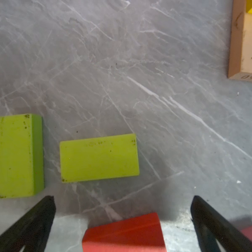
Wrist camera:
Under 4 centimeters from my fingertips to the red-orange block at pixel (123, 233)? Yes
